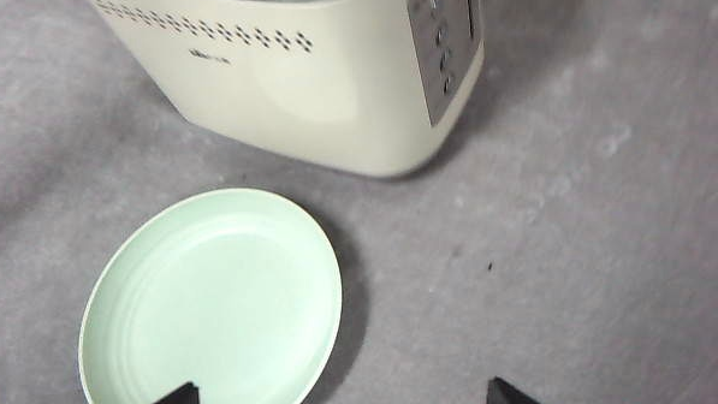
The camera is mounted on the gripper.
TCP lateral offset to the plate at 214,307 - left 10 centimetres
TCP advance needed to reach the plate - 26 centimetres
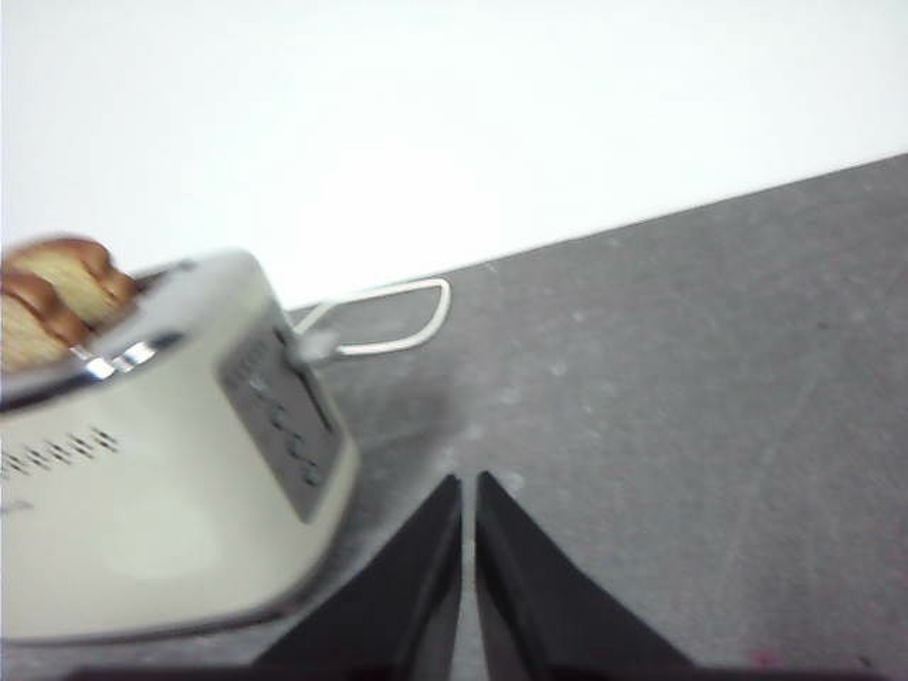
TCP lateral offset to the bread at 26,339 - left 22 centimetres
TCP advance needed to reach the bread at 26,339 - 20 centimetres
